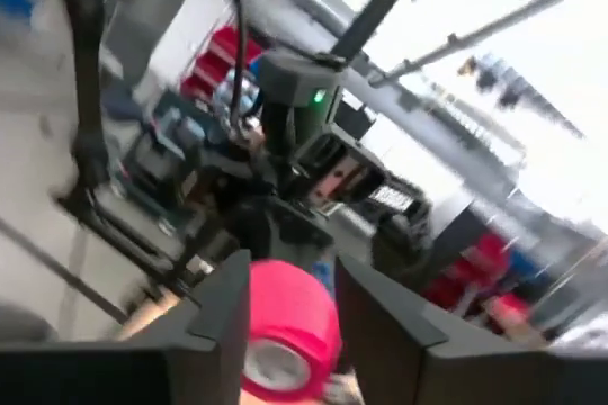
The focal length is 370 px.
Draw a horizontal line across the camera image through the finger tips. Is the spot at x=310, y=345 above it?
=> No.
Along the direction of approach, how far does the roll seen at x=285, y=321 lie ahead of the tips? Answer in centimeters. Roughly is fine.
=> Still 3 cm.
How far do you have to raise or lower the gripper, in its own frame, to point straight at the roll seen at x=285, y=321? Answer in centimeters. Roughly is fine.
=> Go 5 cm down.
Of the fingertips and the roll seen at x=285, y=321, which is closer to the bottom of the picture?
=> The roll seen at x=285, y=321 is nearer the bottom of the picture than the fingertips.
